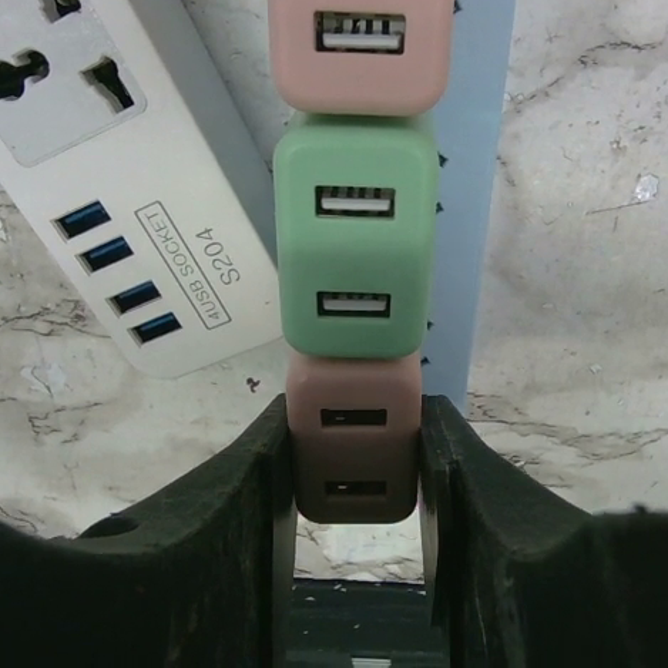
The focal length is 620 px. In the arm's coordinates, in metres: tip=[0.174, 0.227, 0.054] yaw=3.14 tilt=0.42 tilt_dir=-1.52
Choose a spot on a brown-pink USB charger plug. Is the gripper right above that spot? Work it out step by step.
Brown-pink USB charger plug: pixel (356, 476)
Going straight down, the gripper lands at: (363, 406)
Gap right in the picture: about 0.000 m
Gap up in the picture: about 0.000 m
Picture right, in the arm's axes = (cos(yaw), sin(yaw)) = (cos(3.14), sin(3.14)) = (-1.000, 0.002)
Picture up, in the arm's axes = (-sin(yaw), cos(yaw)) = (-0.002, -1.000)
Move = gap right * picture right + gap up * picture up = 0.000 * (-1.000, 0.002) + 0.000 * (-0.002, -1.000) = (0.000, 0.000) m
Target = tip + move = (0.174, 0.227) + (0.000, 0.000) = (0.174, 0.227) m
Distance to move = sqrt(0.000^2 + 0.000^2) = 0.000 m
Lined up (within 0.02 m)? 0.000 < 0.02, so yes
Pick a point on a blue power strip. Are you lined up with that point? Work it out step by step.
Blue power strip: pixel (462, 198)
Going straight down, the gripper lands at: (363, 406)
Gap right in the picture: about 0.023 m
Gap up in the picture: about 0.046 m
Picture right, in the arm's axes = (cos(yaw), sin(yaw)) = (cos(3.14), sin(3.14)) = (-1.000, 0.002)
Picture up, in the arm's axes = (-sin(yaw), cos(yaw)) = (-0.002, -1.000)
Move = gap right * picture right + gap up * picture up = 0.023 * (-1.000, 0.002) + 0.046 * (-0.002, -1.000) = (-0.023, -0.046) m
Target = tip + move = (0.174, 0.227) + (-0.023, -0.046) = (0.151, 0.181) m
Distance to move = sqrt((-0.023)^2 + (-0.046)^2) = 0.051 m
Lined up (within 0.02 m)? 0.051 >= 0.02, so no
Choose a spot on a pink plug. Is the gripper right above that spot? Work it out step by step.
Pink plug: pixel (361, 42)
Going straight down, the gripper lands at: (363, 406)
Gap right in the picture: about 0.004 m
Gap up in the picture: about 0.080 m
Picture right, in the arm's axes = (cos(yaw), sin(yaw)) = (cos(3.14), sin(3.14)) = (-1.000, 0.002)
Picture up, in the arm's axes = (-sin(yaw), cos(yaw)) = (-0.002, -1.000)
Move = gap right * picture right + gap up * picture up = 0.004 * (-1.000, 0.002) + 0.080 * (-0.002, -1.000) = (-0.004, -0.080) m
Target = tip + move = (0.174, 0.227) + (-0.004, -0.080) = (0.170, 0.147) m
Distance to move = sqrt((-0.004)^2 + (-0.080)^2) = 0.080 m
Lined up (within 0.02 m)? 0.080 >= 0.02, so no
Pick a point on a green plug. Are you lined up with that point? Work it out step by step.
Green plug: pixel (356, 255)
Going straight down, the gripper lands at: (363, 406)
Gap right in the picture: about 0.002 m
Gap up in the picture: about 0.048 m
Picture right, in the arm's axes = (cos(yaw), sin(yaw)) = (cos(3.14), sin(3.14)) = (-1.000, 0.002)
Picture up, in the arm's axes = (-sin(yaw), cos(yaw)) = (-0.002, -1.000)
Move = gap right * picture right + gap up * picture up = 0.002 * (-1.000, 0.002) + 0.048 * (-0.002, -1.000) = (-0.002, -0.048) m
Target = tip + move = (0.174, 0.227) + (-0.002, -0.048) = (0.172, 0.179) m
Distance to move = sqrt((-0.002)^2 + (-0.048)^2) = 0.048 m
Lined up (within 0.02 m)? 0.048 >= 0.02, so no
